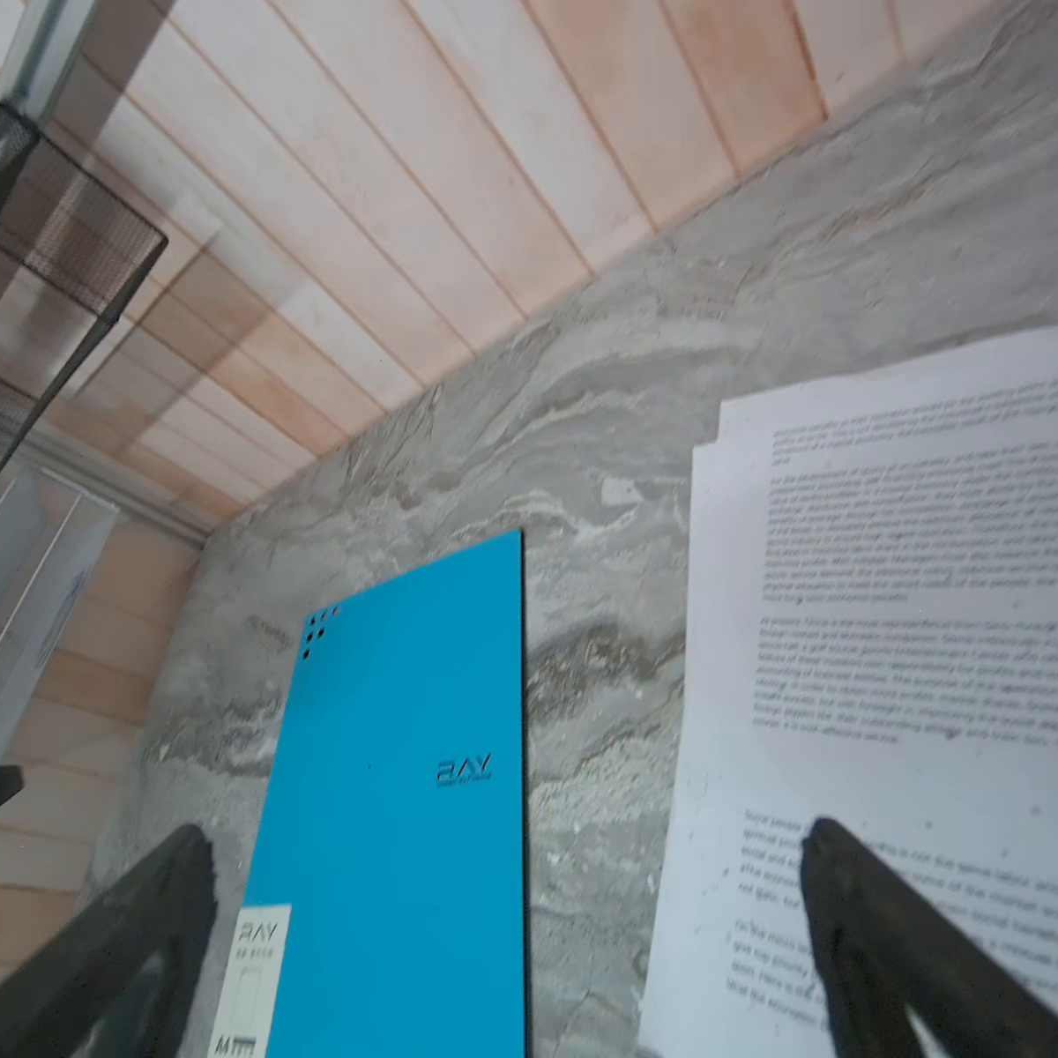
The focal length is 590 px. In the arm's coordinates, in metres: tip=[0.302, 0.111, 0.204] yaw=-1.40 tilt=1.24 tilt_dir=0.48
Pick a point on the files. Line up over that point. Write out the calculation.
Files: at (1021, 641)
Spot straight below the gripper: (854, 932)
Gap right in the image ≈ 0.085 m
Gap up in the image ≈ 0.080 m
Image right, in the arm's axes = (cos(yaw), sin(yaw)) = (cos(-1.40), sin(-1.40)) = (0.170, -0.985)
Image up, in the arm's axes = (-sin(yaw), cos(yaw)) = (0.985, 0.170)
Move = gap right * image right + gap up * image up = 0.085 * (0.170, -0.985) + 0.080 * (0.985, 0.170) = (0.093, -0.070) m
New position = tip + move = (0.302, 0.111) + (0.093, -0.070) = (0.395, 0.041) m
Length of the move = sqrt(0.093^2 + (-0.070)^2) = 0.116 m
Lined up already (within 0.02 m)? 0.116 >= 0.02, so no
